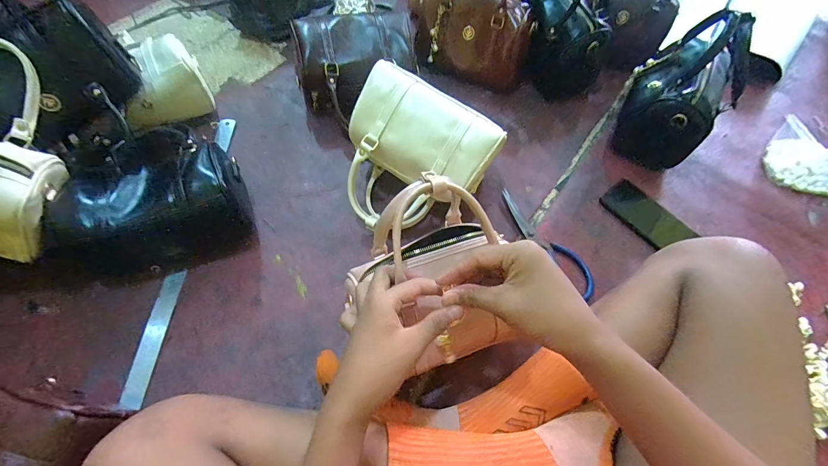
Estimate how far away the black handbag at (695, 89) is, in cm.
65.2
